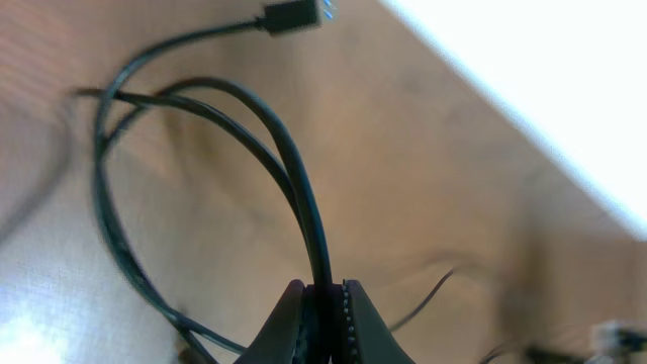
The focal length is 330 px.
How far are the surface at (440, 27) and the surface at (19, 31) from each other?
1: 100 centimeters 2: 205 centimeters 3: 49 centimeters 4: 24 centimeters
3: 49 centimeters
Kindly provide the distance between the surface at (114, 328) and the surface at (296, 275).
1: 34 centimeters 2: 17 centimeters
2: 17 centimeters
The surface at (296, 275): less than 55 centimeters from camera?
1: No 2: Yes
2: Yes
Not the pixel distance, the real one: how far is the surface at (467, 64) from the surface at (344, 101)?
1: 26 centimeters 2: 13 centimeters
1: 26 centimeters
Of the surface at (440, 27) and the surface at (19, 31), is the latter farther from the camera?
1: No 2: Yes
1: No
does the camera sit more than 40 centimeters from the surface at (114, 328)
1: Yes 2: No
2: No
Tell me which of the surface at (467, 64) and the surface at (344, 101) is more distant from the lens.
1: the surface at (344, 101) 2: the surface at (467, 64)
2: the surface at (467, 64)
